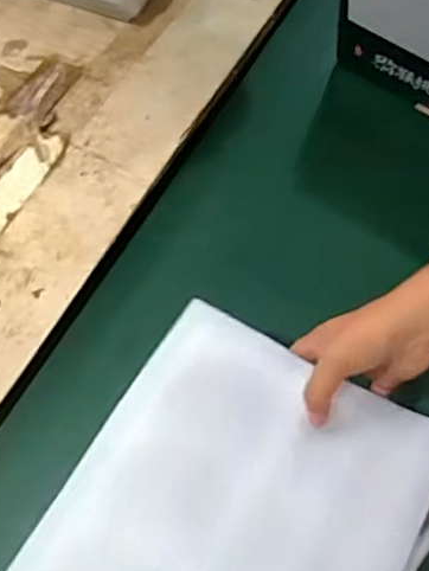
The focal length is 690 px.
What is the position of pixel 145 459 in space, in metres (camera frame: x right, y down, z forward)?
(-0.044, 0.112, 0.484)

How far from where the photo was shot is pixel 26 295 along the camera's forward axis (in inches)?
28.28

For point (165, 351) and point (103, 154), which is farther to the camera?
point (103, 154)

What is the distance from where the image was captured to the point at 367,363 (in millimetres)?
466

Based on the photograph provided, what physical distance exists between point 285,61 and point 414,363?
482 mm

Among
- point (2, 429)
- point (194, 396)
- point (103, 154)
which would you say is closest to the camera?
point (194, 396)

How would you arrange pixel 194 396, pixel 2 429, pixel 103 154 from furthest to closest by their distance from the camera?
pixel 103 154
pixel 2 429
pixel 194 396

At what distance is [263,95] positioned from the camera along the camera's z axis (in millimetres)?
810

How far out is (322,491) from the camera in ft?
1.55

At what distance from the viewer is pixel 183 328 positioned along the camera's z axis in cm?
51.9

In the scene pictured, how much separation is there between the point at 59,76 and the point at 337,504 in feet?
1.84

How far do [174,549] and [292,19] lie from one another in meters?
0.61

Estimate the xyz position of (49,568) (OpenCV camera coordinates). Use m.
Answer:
(-0.099, 0.171, 0.468)

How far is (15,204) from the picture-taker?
75.4cm

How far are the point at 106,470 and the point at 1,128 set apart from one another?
0.45 m

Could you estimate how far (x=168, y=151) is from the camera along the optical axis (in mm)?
752

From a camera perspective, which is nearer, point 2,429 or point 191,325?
point 191,325

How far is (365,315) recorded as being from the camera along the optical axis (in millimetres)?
465

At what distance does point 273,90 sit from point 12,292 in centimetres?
37.1

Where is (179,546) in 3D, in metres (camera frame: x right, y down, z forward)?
(-0.020, 0.162, 0.467)

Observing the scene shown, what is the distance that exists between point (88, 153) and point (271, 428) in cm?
40.5

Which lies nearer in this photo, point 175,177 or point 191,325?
point 191,325

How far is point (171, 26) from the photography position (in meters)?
0.79
